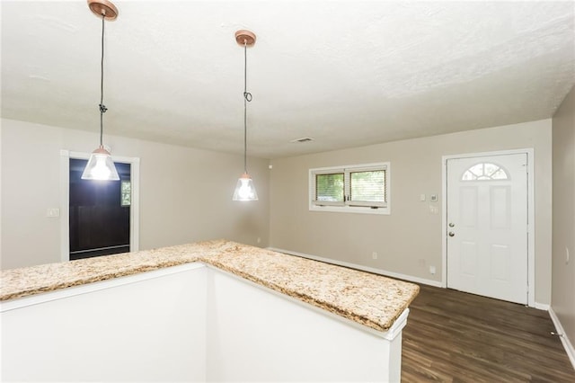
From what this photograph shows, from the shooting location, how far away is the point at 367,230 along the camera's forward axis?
15.5 ft

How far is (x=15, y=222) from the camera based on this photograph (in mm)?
3225

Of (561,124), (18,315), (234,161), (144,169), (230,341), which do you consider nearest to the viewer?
(18,315)

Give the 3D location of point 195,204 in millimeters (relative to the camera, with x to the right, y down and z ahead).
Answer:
(-1823, 258, 4941)

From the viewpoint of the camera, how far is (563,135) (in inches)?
101

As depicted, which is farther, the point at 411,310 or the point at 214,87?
the point at 411,310

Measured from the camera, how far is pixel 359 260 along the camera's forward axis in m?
4.84

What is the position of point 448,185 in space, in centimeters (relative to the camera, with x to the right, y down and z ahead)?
(250, -9, 387)

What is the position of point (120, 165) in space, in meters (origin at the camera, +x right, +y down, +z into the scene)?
(-2.87, -0.44, 4.30)

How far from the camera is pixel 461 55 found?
66.6 inches

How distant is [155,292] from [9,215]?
316 cm

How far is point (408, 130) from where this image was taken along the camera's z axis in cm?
366

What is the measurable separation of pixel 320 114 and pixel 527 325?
3.35 m

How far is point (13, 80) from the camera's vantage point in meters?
2.10

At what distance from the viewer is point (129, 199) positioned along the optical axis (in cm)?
436

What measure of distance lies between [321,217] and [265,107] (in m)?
3.27

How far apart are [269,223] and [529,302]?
190 inches

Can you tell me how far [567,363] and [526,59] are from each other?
259 cm

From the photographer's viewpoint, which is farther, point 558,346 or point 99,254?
point 99,254

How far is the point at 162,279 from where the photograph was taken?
1.62m

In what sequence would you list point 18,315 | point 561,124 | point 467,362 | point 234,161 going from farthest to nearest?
point 234,161
point 561,124
point 467,362
point 18,315

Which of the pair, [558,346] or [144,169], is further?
[144,169]

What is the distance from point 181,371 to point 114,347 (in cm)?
49
